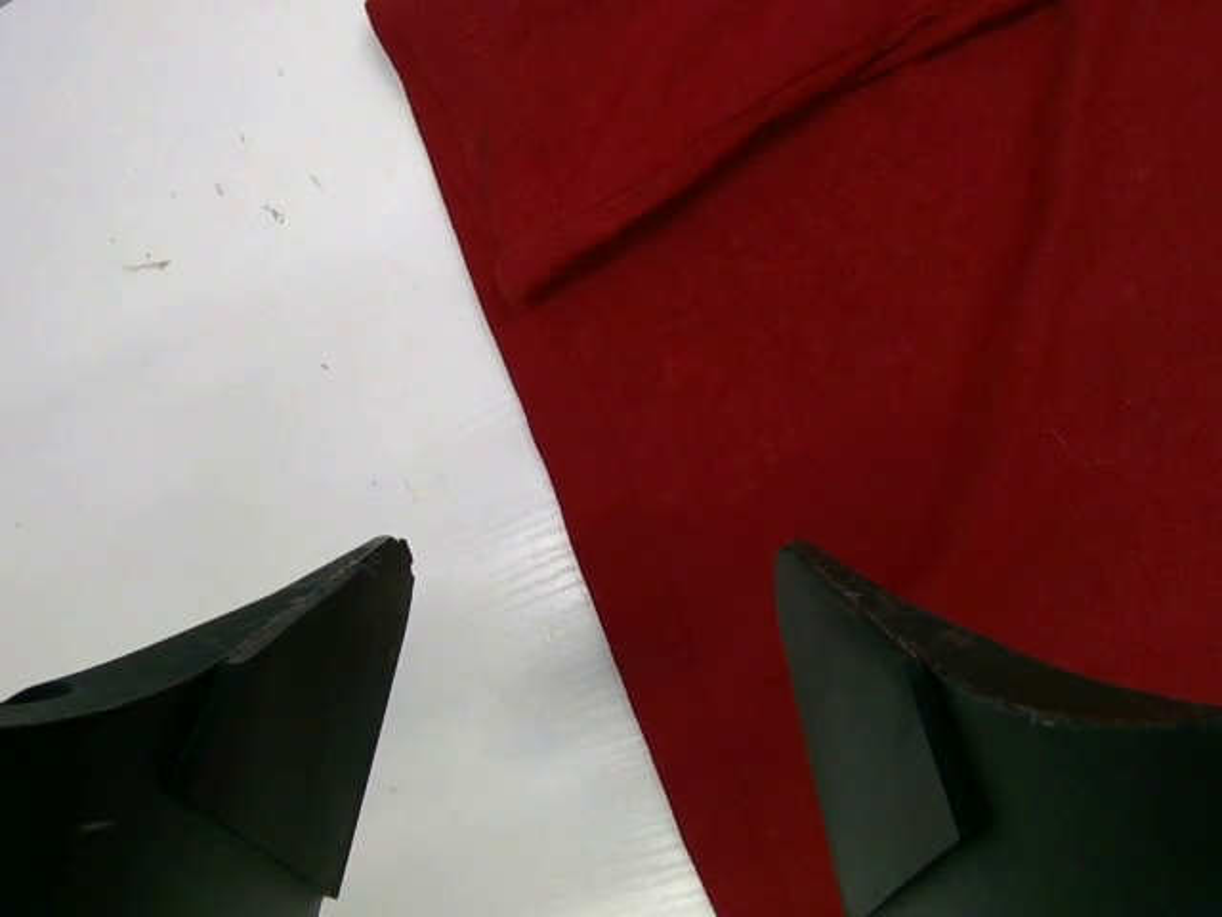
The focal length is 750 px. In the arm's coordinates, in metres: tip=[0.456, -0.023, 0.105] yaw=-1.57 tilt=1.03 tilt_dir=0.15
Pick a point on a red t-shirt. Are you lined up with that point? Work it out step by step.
Red t-shirt: pixel (862, 325)
Going straight down, the gripper lands at: (660, 553)
Error right in the image ≈ 0.062 m
Error up in the image ≈ 0.067 m
Image right, in the arm's axes = (cos(yaw), sin(yaw)) = (cos(-1.57), sin(-1.57)) = (0.001, -1.000)
Image up, in the arm's axes = (-sin(yaw), cos(yaw)) = (1.000, 0.001)
Move = error right × image right + error up × image up = 0.062 × (0.001, -1.000) + 0.067 × (1.000, 0.001) = (0.067, -0.062) m
New position = tip + move = (0.456, -0.023) + (0.067, -0.062) = (0.523, -0.085) m
Length of the move = √(0.067² + (-0.062)²) = 0.091 m
Lined up (within 0.02 m)? 0.091 ≥ 0.02, so no
